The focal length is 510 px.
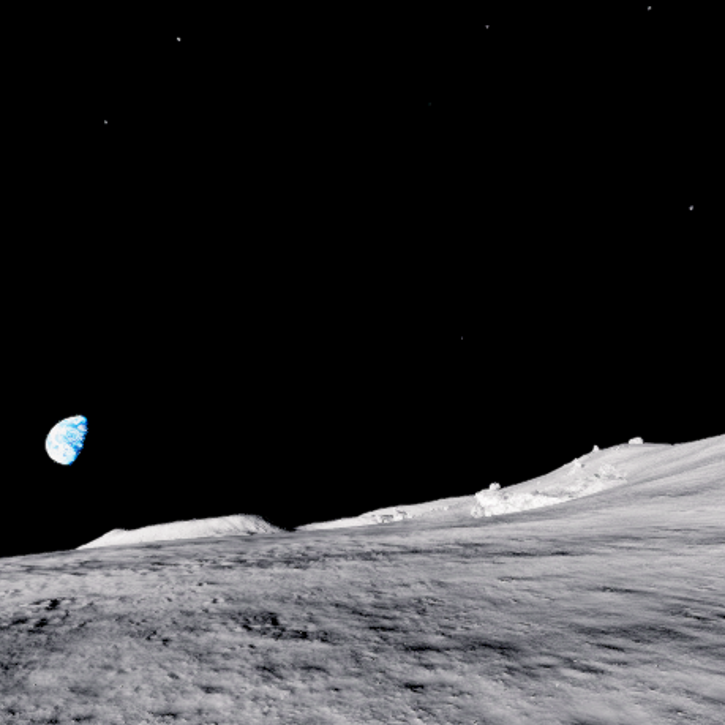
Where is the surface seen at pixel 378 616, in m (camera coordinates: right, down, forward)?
(0.49, 7.26, 13.76)

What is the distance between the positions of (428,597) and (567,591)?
4539 mm

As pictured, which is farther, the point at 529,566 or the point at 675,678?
the point at 529,566

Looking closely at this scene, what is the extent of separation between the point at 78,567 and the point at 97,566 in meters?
1.24

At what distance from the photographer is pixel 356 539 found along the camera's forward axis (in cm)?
4015

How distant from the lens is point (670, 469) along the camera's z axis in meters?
70.8

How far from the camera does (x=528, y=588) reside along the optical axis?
16251 millimetres

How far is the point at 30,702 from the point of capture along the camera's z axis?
910 cm

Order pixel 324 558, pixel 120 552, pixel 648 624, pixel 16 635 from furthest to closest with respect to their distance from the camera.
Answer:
pixel 120 552 > pixel 324 558 > pixel 16 635 > pixel 648 624

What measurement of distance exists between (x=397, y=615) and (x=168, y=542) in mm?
55776

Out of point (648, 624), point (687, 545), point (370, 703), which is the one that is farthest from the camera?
point (687, 545)

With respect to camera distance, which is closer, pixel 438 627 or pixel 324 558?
pixel 438 627

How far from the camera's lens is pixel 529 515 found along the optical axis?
46.4 metres

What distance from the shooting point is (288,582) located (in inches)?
808

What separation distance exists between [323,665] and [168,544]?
178 ft

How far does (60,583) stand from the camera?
25.9 m

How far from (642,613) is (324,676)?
29.0 ft

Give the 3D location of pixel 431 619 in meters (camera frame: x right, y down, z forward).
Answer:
(1.92, 7.05, 13.09)

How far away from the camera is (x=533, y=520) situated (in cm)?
4096

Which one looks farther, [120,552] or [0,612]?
[120,552]

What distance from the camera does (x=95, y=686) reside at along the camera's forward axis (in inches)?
381

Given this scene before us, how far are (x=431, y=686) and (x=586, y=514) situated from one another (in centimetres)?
3640

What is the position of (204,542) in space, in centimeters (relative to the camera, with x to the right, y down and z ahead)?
(-1717, 2027, 5610)
